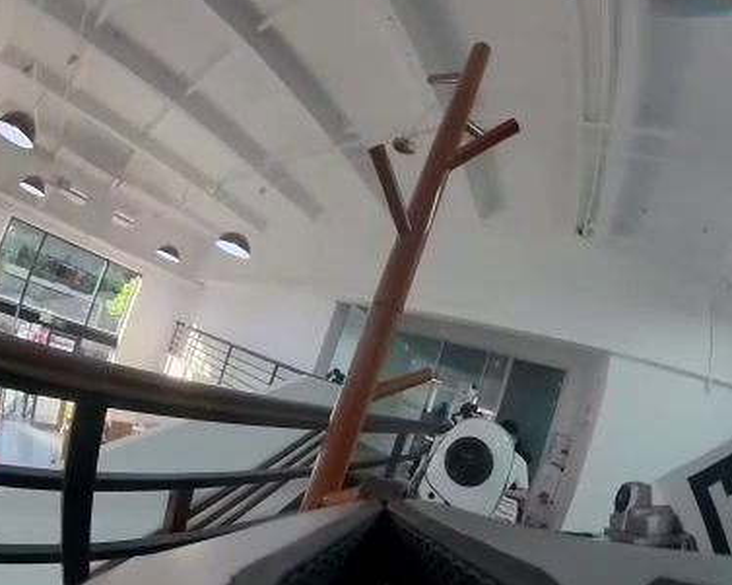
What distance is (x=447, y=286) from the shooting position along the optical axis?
132.46 inches

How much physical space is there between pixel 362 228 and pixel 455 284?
1816 millimetres

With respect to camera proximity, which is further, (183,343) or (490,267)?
(183,343)

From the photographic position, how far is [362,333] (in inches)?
11.13

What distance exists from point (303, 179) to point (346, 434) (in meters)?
4.526

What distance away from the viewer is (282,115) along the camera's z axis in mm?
3323

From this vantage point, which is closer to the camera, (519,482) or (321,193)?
(519,482)

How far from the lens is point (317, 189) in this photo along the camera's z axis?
4433 millimetres

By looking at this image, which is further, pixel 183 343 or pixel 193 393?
pixel 183 343

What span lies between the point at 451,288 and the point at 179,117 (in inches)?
162.95

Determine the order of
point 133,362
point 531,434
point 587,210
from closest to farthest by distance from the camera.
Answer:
point 587,210 → point 531,434 → point 133,362

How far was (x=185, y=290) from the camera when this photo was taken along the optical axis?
19.088 ft

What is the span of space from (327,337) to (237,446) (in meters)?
2.067

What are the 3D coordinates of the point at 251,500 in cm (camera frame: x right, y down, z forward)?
(-122.5, 205.9, 241.3)

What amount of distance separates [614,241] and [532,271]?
3.294 ft

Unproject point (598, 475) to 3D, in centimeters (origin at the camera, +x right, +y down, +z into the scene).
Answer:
(210.4, 154.1, 181.8)

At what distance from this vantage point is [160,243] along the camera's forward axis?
17.725 ft

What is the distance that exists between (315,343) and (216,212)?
316.5 cm

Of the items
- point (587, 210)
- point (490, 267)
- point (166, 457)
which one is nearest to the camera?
point (166, 457)

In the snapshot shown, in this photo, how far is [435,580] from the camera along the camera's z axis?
2.13 inches

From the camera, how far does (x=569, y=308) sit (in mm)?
2594

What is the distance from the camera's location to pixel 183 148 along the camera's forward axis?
3.980m

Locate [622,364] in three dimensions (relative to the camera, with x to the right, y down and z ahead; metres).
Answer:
(2.450, 0.573, 2.161)
